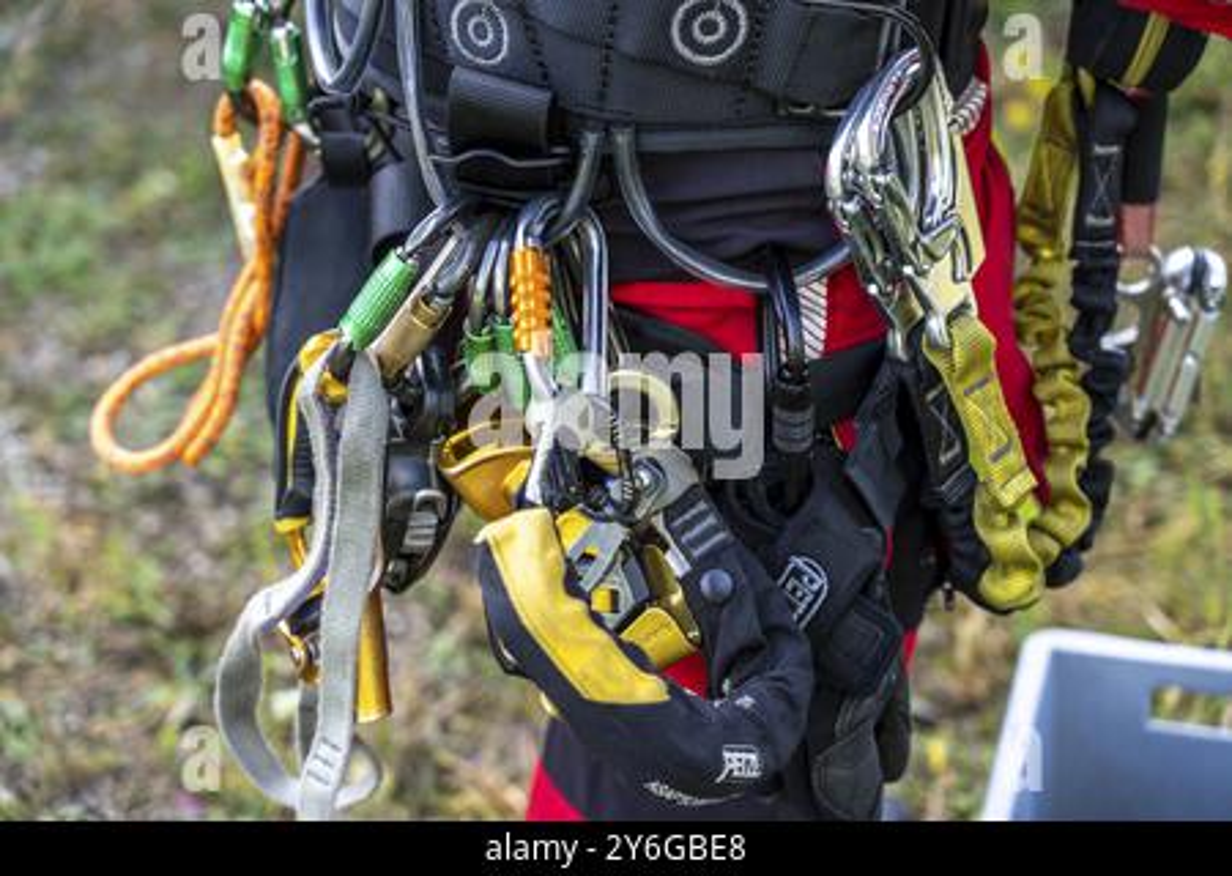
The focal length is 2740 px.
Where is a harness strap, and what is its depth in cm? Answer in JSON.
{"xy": [349, 592], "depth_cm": 149.0}
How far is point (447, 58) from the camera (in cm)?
149.0
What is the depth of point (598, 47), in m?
1.451
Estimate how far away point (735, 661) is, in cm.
149.5
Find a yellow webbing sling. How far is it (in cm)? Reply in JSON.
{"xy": [1052, 321], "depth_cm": 176.3}
